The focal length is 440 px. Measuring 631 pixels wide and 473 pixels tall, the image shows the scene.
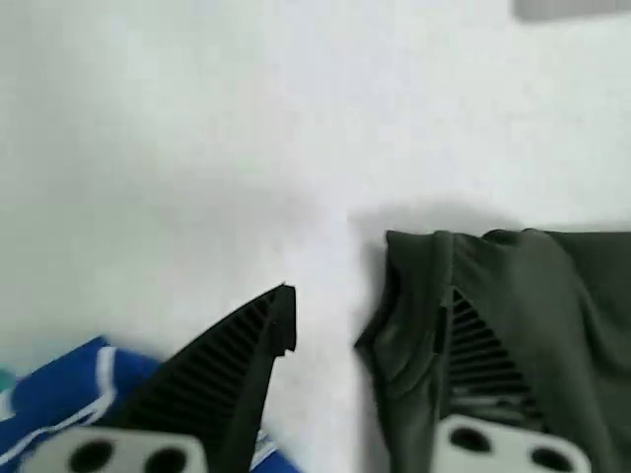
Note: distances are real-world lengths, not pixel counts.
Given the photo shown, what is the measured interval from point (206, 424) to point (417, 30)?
15.6 centimetres

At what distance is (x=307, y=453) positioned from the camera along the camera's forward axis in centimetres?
19.8

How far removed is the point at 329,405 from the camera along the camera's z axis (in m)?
0.194

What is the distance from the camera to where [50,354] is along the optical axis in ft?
0.672

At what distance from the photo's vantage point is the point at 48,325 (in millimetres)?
203

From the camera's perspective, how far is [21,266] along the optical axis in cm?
20.1

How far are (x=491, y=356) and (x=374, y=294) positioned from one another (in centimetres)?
9.1

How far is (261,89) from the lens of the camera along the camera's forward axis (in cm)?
18.0

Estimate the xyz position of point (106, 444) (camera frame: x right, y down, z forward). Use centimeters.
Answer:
(-3.4, 3.4, 7.3)

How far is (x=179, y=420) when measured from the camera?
0.083 meters

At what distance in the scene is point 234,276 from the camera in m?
0.191

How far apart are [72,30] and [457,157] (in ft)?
0.546

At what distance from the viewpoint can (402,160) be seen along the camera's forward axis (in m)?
0.178

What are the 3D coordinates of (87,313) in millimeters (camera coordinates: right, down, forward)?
(-103, 35, 201)

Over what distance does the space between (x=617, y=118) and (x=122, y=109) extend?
196 mm

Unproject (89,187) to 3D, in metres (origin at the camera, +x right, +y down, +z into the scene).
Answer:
(-0.098, -0.021, 0.193)

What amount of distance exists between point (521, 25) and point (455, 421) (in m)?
0.154
